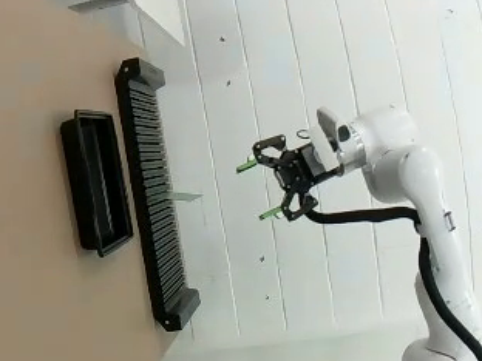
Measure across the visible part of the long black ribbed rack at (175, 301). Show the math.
Actual size ~ 47.2 cm
Edges: (135, 60), (179, 329)
Apparent size = sqrt((179 - 135)**2 + (329 - 60)**2) = 273 px
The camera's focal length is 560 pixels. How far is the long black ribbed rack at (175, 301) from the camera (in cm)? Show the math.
Depth = focal length * actual size / apparent size = 560 * 47.2 / 273 = 96.8 cm
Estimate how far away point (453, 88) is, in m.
1.818
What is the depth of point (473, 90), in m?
1.799
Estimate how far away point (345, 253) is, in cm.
204.3
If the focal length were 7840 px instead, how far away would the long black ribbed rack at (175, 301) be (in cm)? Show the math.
Depth = focal length * actual size / apparent size = 7840 * 47.2 / 273 = 1355.5 cm
